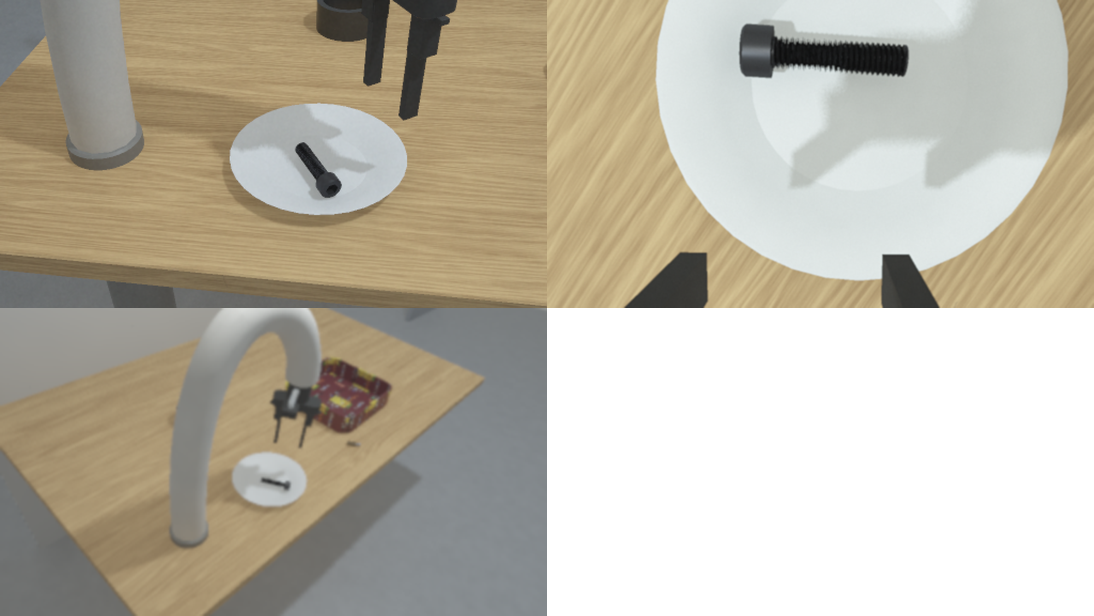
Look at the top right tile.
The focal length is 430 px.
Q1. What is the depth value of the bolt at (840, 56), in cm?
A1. 20.2 cm

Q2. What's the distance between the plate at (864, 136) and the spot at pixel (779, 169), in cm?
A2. 4.8 cm

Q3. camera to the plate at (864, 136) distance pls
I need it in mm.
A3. 227 mm

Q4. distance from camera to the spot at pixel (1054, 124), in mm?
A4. 212 mm

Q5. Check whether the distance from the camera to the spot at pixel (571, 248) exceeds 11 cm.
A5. Yes

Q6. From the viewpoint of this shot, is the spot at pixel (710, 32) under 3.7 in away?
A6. No

